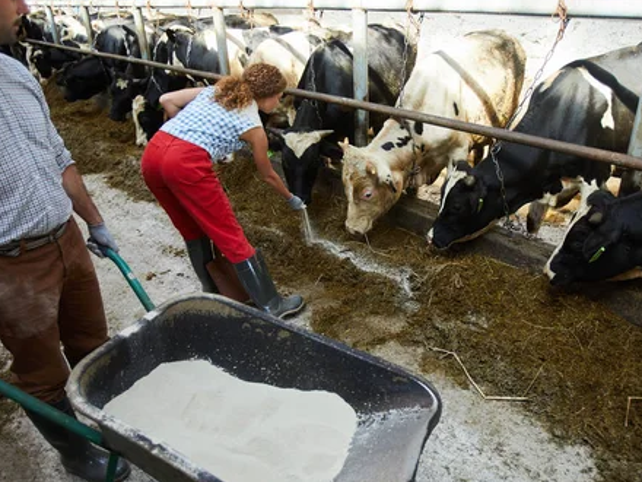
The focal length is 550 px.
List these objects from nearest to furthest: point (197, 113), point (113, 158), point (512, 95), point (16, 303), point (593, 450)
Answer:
point (16, 303) → point (593, 450) → point (197, 113) → point (512, 95) → point (113, 158)

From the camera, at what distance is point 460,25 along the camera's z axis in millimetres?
8096

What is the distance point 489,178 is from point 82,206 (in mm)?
2853

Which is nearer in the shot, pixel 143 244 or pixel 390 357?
pixel 390 357

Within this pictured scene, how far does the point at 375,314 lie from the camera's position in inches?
145

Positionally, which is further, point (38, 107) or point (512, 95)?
point (512, 95)

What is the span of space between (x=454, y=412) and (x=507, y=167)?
6.91ft

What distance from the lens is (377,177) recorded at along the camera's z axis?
4405 millimetres

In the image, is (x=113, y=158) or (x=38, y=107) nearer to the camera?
(x=38, y=107)

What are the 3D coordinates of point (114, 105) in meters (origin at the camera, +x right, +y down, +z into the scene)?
(-3.09, -2.03, 8.51)

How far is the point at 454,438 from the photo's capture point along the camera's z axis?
2.69m

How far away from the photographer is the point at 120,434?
1.68 metres

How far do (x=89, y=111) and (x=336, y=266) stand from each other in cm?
775

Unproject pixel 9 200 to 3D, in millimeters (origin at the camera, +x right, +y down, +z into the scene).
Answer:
(-1063, -137, 1954)

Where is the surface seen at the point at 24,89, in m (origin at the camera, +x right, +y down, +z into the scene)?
(-1.06, -0.54, 2.05)

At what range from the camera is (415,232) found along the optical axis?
4677 mm

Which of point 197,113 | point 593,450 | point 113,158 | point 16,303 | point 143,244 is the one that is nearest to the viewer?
point 16,303

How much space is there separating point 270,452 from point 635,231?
2428mm

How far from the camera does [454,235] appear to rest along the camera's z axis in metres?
4.02

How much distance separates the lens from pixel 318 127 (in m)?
5.57

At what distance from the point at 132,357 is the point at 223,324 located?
393 millimetres

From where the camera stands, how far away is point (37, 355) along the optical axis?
86.3 inches

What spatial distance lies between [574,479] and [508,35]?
531cm
